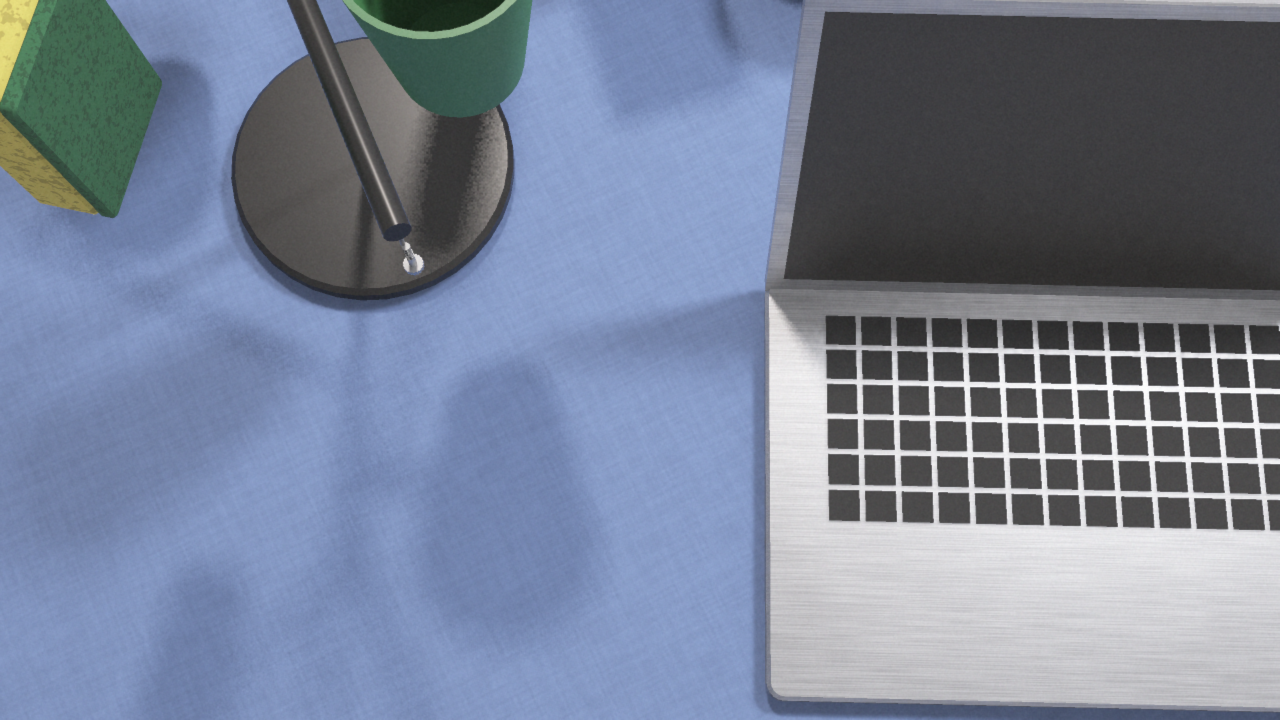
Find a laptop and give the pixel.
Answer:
(1026, 357)

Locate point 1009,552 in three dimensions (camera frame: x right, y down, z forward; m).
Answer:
(0.190, 0.099, 0.715)

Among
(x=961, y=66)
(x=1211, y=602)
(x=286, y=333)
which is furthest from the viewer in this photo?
(x=286, y=333)

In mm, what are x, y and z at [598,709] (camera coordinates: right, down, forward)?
(-21, 177, 704)

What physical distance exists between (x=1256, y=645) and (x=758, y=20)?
1.422ft

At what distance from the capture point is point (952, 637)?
703 mm

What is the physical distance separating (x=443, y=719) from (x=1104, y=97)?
43.8 cm

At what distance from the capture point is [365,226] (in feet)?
2.496

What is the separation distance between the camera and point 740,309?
0.764 m

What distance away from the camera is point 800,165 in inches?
26.62

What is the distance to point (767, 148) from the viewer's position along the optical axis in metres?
0.791

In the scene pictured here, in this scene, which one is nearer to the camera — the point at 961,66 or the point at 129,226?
the point at 961,66

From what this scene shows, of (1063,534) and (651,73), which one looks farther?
(651,73)

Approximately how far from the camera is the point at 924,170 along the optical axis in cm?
67.7

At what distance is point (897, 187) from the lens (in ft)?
2.253

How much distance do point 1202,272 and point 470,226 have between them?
392 mm

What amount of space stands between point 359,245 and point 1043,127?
1.183 ft

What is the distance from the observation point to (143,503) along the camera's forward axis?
0.731m
